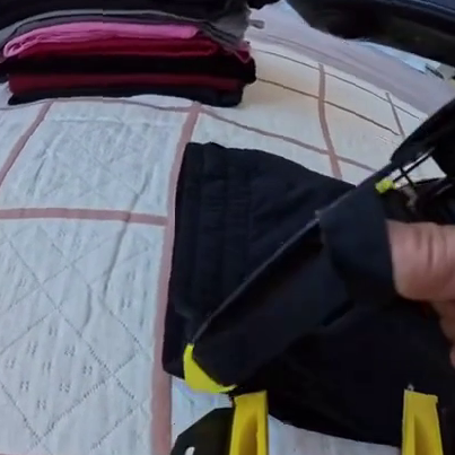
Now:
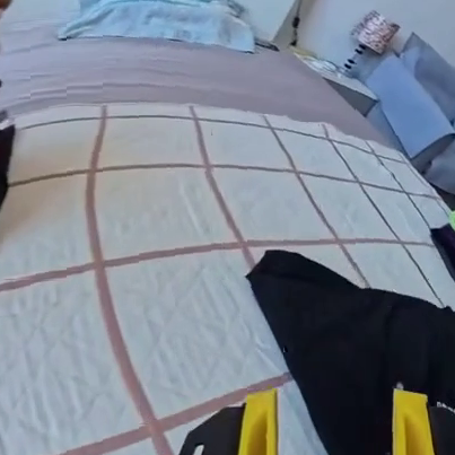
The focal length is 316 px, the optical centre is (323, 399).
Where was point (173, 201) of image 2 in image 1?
[382, 147]
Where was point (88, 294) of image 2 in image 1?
[322, 166]
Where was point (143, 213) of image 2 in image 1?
[362, 143]
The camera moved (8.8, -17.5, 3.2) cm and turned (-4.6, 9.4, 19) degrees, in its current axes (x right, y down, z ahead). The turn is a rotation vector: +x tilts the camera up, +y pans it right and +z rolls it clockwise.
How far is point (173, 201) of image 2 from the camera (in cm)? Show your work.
Match in image 1: (382, 147)
Lens distortion: too large to triangulate
Depth by eye ≈ 34.5 cm
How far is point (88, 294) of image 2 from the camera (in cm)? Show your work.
Match in image 1: (322, 166)
Lens distortion: too large to triangulate
Depth by eye ≈ 25.2 cm
